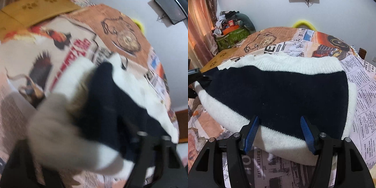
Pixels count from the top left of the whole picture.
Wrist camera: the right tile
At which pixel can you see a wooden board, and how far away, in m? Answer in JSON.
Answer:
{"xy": [216, 62], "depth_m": 0.570}

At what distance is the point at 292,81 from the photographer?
13.2 centimetres

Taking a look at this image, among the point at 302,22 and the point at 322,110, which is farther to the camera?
the point at 302,22

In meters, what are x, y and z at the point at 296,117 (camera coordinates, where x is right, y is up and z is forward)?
(0.018, -0.029, 0.110)

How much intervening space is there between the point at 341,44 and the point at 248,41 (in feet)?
2.072

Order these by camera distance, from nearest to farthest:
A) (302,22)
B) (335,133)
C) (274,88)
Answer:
(335,133), (274,88), (302,22)

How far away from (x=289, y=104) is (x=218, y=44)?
1952 mm

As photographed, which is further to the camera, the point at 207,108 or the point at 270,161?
the point at 207,108

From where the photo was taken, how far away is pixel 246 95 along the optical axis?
0.450 ft

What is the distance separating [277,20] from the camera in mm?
1039

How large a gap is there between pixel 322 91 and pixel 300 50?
21.3 cm

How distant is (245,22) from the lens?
1.072 meters

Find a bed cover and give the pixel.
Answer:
(368, 101)

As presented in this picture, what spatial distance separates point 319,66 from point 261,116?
0.394 feet

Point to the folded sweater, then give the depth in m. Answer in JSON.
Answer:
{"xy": [275, 92], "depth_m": 0.130}

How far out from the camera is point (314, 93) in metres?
0.116

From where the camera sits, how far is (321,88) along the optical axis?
0.383 feet

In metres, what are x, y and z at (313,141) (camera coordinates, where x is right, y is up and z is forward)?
(0.028, -0.041, 0.066)

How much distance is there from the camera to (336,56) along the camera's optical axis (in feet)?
0.637

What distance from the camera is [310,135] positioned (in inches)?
2.93
